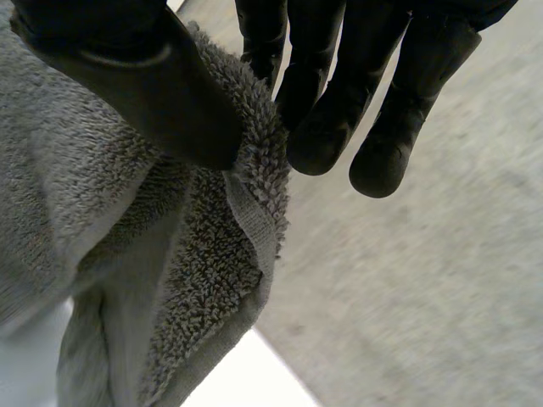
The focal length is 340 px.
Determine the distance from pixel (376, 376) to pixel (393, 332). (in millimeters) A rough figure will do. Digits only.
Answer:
91
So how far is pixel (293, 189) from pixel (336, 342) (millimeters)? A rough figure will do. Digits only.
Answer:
327
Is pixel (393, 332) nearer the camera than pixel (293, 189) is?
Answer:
yes
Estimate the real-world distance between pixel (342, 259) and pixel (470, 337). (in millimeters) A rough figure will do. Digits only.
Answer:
256
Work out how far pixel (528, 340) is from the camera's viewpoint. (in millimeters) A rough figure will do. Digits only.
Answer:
547
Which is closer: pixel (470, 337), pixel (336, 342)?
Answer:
pixel (470, 337)
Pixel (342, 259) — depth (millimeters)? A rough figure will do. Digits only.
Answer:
679
